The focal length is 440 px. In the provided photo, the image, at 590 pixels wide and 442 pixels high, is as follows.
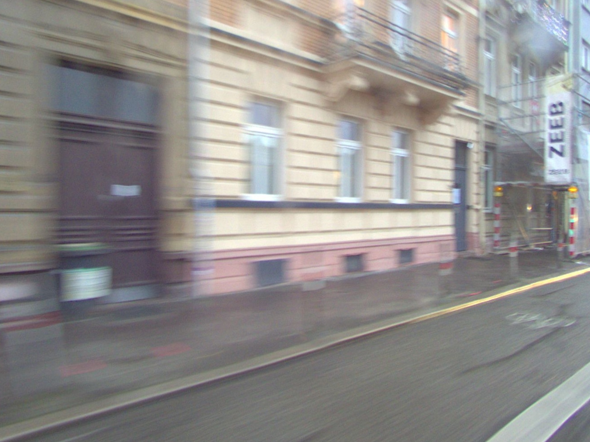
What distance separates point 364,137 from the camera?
33.7 feet

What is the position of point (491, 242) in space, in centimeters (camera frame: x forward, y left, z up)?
(1439, -620, -64)

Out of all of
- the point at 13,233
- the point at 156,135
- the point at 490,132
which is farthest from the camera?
the point at 490,132

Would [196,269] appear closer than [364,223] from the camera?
Yes

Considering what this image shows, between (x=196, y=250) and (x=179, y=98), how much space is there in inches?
92.8

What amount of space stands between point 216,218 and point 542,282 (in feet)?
22.7

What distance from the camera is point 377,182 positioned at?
34.0ft

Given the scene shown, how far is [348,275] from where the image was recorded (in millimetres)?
9382

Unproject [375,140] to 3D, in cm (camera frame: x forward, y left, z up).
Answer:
(1027, -184, 180)

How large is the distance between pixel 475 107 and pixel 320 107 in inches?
268

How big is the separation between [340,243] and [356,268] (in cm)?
80

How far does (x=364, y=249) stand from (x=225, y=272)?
373 cm

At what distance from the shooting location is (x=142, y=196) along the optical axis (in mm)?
6762

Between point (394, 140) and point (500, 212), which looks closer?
point (394, 140)

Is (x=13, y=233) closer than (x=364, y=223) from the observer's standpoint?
Yes

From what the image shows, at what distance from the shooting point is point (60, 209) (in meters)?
5.96

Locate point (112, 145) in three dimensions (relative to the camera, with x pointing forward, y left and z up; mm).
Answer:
(6393, 2687, 1072)

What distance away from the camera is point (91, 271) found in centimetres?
557

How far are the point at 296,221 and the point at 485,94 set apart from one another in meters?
8.68

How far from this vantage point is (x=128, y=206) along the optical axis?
261 inches

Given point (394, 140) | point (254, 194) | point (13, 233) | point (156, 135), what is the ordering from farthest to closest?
point (394, 140), point (254, 194), point (156, 135), point (13, 233)

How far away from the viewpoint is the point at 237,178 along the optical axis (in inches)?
303

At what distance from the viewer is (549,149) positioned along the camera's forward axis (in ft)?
43.8
